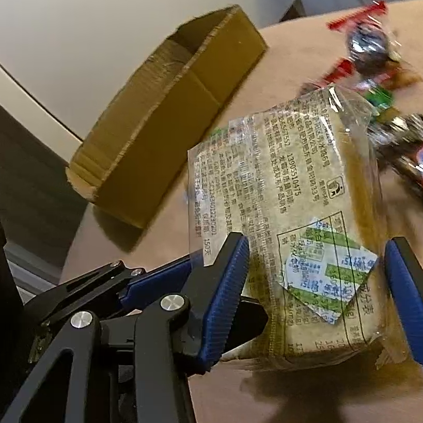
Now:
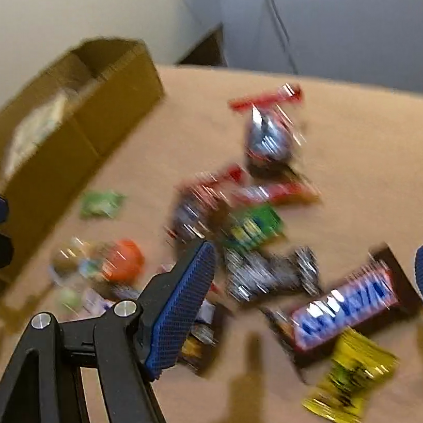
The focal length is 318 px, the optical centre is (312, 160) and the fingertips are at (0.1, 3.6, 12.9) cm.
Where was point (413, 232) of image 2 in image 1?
out of view
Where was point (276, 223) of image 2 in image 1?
[388, 100]
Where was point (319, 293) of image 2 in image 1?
out of view
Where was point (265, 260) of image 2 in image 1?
[384, 126]
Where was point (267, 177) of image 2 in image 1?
[373, 70]
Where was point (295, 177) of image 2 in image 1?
[396, 65]
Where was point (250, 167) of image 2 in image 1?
[357, 64]
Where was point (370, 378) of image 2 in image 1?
out of view
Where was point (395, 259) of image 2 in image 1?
out of view
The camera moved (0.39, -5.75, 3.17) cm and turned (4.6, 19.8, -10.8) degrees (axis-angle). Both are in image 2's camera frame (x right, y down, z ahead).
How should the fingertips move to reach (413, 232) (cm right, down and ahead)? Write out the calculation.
Same point in image 1: out of view, so can't triangulate
Estimated depth ≈ 17.8 cm
Right of the camera ≈ 6.0 cm
Down from the camera ≈ 4.3 cm
From the fingertips = (right, down, depth) − fingertips = (6.0, 4.3, 17.8) − (0.1, 3.6, 12.9) = (5.9, 0.7, 4.9) cm
Between the fingers? no
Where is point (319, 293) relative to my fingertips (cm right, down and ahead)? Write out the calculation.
Same point in image 1: out of view, so can't triangulate
Estimated depth ≈ 14.4 cm
Right of the camera ≈ 0.4 cm
Down from the camera ≈ 6.4 cm
From the fingertips = (right, down, depth) − fingertips = (0.4, 6.4, 14.4) − (0.1, 3.6, 12.9) = (0.3, 2.8, 1.5) cm
Between the fingers? no
